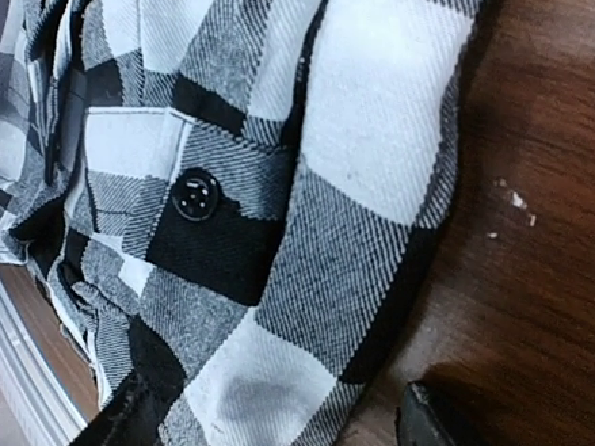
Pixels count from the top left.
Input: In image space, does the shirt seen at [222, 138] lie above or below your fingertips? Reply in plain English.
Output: The shirt seen at [222, 138] appears above the fingertips in the shot.
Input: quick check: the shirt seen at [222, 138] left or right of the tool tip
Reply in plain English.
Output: Relative to my fingers, the shirt seen at [222, 138] is on my left.
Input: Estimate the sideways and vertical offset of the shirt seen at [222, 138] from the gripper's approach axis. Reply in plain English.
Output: To line the gripper up with the shirt seen at [222, 138] in its own frame, it should move 0.5 inches to the left and 2.0 inches up.
